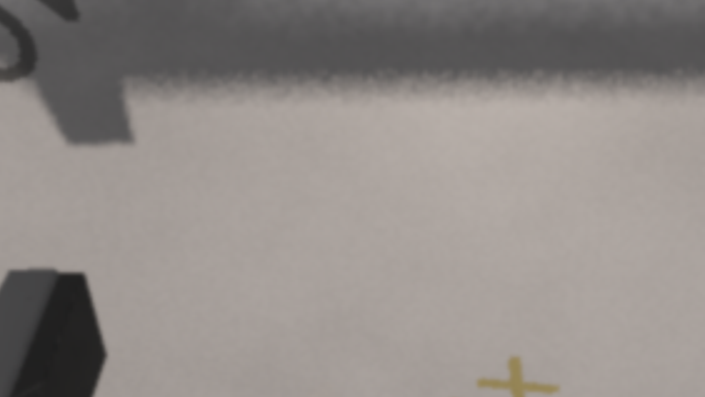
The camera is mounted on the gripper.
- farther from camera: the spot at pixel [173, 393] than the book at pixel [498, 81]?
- yes
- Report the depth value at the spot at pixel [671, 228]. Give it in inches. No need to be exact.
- 5 inches
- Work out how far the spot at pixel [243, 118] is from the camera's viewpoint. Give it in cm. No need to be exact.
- 13 centimetres
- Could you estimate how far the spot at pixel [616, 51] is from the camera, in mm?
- 119 millimetres
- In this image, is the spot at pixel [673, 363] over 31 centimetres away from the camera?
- no
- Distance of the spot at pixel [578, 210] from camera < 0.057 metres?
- no
